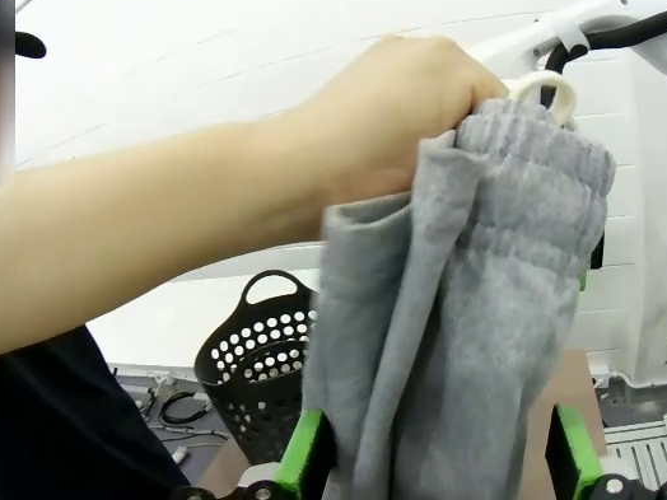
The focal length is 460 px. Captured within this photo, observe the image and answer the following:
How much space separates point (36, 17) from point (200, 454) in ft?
8.20

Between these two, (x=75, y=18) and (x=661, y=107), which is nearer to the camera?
(x=661, y=107)

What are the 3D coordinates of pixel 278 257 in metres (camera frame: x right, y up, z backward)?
(-0.237, -0.032, -1.961)

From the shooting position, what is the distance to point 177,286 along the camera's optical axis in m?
1.59

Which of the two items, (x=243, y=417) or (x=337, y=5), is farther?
(x=337, y=5)

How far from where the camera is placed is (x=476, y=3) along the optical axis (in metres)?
1.46

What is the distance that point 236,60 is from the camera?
1.77 meters

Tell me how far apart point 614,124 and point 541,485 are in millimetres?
1385

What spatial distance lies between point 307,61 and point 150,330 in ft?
3.74

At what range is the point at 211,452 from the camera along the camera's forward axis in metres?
1.97

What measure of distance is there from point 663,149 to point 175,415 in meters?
2.56

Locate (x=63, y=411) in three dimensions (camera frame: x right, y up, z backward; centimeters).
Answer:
(-33.9, -19.5, -47.8)

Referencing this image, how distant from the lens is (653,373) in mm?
1573

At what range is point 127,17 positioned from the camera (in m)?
1.83

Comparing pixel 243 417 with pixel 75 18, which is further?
pixel 75 18

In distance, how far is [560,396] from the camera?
633 mm

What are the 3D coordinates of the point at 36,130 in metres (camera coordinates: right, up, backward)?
(-1.719, 0.703, -2.212)

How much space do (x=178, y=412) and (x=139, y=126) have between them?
1.47 metres

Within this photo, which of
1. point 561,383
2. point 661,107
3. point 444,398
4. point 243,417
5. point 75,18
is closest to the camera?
point 444,398

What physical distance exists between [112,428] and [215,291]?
903 mm

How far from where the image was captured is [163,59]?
1859 mm

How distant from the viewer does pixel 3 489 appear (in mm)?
392

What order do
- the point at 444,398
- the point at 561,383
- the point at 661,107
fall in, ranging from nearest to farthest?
the point at 444,398
the point at 561,383
the point at 661,107
